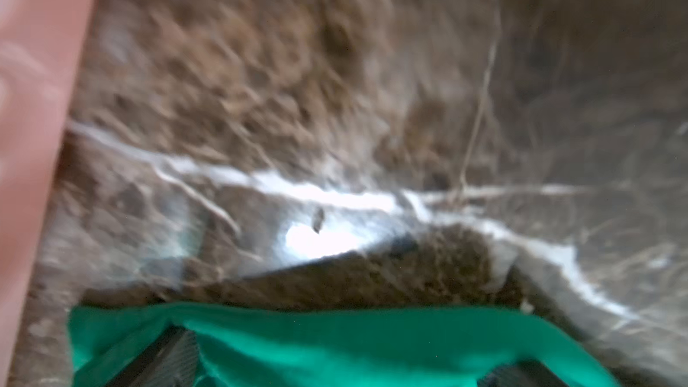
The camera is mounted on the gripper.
### Please report the distance between the lens and the cloth @ <275, 354>. (Unit: inches) Just the number.
3.5

### In which direction and by how much should the end effector translate sideways to align with the cloth @ <275, 354>? (Unit: inches)
0.7 left

